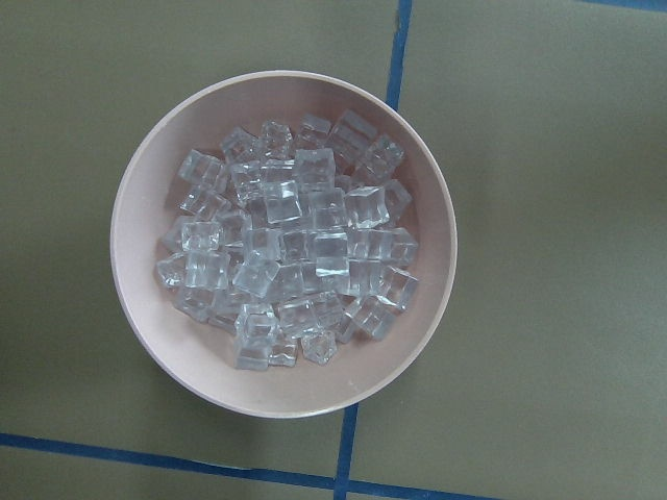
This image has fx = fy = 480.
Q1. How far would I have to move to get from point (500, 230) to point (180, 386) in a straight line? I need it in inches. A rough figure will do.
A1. 11 inches

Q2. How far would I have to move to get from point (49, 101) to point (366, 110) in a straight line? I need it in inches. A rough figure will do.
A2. 10 inches

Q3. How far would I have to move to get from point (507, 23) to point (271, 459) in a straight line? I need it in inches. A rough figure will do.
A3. 15 inches

